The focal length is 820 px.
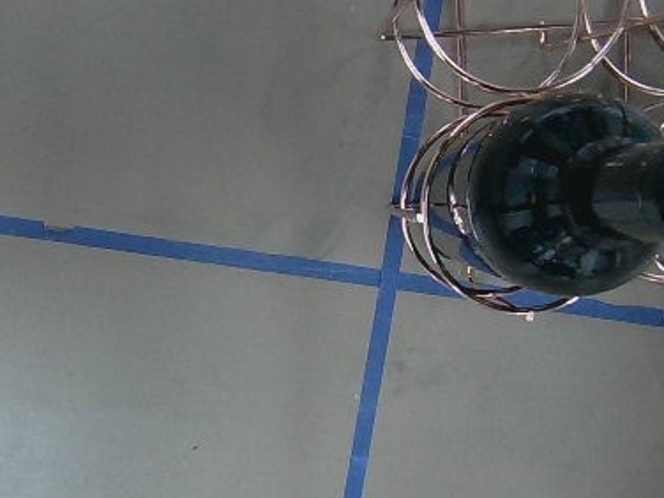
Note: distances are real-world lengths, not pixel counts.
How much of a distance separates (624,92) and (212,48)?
218mm

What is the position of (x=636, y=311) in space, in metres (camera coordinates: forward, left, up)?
(0.455, -0.166, -0.035)

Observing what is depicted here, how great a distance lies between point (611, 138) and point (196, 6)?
24.5 centimetres

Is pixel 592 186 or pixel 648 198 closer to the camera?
pixel 648 198

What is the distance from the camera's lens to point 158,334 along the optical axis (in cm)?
44.4

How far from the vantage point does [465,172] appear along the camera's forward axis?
1.043 feet

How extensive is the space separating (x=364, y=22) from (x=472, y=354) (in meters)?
0.19

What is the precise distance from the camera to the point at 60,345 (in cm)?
44.1

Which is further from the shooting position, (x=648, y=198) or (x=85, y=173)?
(x=85, y=173)

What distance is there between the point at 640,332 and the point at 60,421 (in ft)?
1.07

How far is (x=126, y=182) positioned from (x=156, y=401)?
0.12 metres

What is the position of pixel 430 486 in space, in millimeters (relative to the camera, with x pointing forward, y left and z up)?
(458, -55, -134)

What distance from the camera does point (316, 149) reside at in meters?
0.44

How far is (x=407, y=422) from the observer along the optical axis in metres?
0.45

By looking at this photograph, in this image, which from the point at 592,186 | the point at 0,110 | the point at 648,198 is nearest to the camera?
the point at 648,198

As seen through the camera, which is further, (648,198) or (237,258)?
(237,258)

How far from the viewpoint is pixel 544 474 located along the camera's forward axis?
0.46 meters

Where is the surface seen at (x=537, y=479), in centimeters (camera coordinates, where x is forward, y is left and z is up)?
(46.0, -11.6, -13.0)

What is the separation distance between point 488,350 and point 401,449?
7.3 cm

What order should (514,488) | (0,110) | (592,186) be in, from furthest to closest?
1. (514,488)
2. (0,110)
3. (592,186)

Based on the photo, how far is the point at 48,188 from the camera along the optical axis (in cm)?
43.5

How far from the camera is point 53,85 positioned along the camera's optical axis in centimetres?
43.2

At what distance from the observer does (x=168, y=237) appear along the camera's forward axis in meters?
0.44
